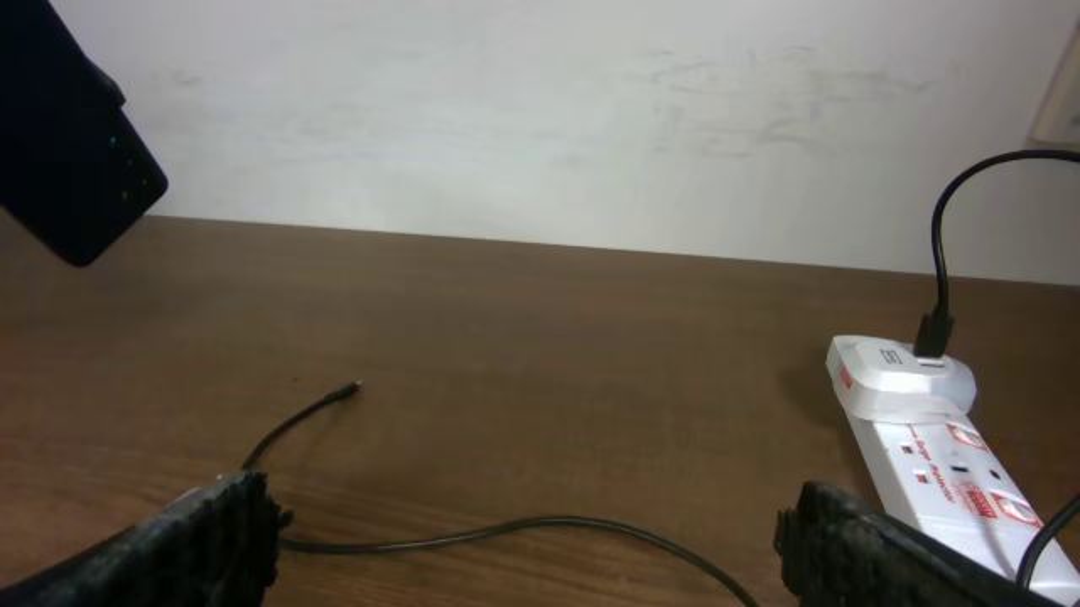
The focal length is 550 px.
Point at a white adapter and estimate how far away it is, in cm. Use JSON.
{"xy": [947, 488], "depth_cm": 28.2}
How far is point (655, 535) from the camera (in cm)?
29.1
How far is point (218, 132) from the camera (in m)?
0.648
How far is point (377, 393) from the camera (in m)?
0.397
